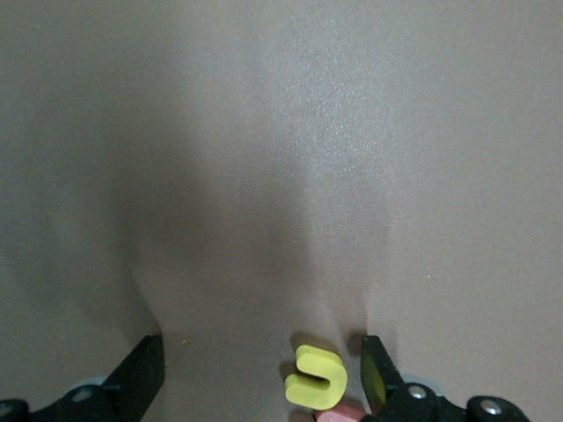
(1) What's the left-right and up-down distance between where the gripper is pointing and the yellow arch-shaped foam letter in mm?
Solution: 25 right and 12 down
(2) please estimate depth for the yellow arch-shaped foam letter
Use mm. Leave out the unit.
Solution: 144
